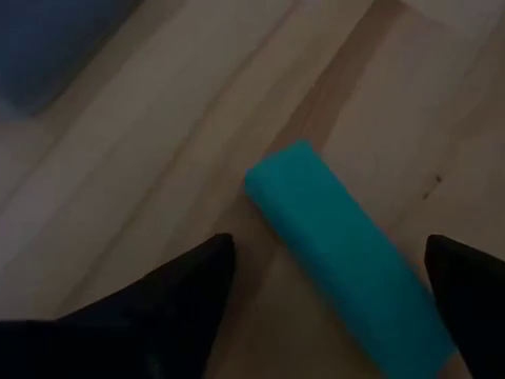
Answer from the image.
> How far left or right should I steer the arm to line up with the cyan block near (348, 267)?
0.003 meters to the right.
